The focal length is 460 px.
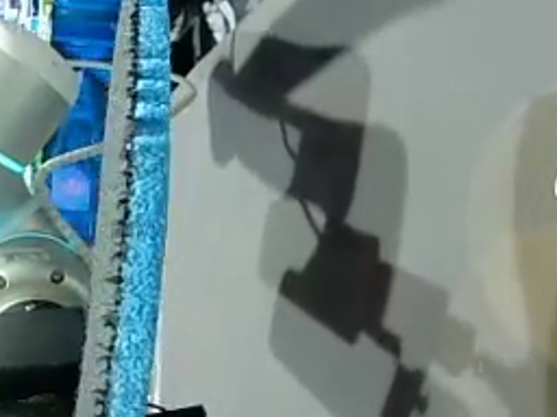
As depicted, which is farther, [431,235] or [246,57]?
[246,57]

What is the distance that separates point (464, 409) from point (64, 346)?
26.9cm

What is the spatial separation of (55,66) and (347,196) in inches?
11.00

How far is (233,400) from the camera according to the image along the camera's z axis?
582 millimetres

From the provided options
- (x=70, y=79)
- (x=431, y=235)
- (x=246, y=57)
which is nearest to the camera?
(x=70, y=79)

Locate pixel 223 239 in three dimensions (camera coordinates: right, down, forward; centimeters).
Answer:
(-8.1, 4.6, 66.5)

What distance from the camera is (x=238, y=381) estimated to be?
22.99 inches

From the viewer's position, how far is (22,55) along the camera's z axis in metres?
0.236

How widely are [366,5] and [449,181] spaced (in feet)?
0.618

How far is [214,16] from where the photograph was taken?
101.05 inches

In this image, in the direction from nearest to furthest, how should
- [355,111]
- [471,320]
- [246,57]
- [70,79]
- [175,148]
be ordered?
[70,79]
[471,320]
[355,111]
[246,57]
[175,148]

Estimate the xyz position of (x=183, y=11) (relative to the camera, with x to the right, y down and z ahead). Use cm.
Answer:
(-57.2, -140.9, 303.8)

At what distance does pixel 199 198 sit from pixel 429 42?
1.632ft

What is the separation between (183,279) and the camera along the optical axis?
2.604 ft

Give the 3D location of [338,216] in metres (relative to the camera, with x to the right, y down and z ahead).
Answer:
(0.059, 0.006, 0.446)

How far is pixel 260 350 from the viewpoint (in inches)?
21.45

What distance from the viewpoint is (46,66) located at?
24.9 centimetres

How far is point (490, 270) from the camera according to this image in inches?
11.52

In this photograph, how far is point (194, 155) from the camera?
78.2cm

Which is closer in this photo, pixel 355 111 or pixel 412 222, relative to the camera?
pixel 412 222

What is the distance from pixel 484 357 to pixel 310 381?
21.5 cm

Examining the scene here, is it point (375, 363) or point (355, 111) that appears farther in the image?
point (355, 111)

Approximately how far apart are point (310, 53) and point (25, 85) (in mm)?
329
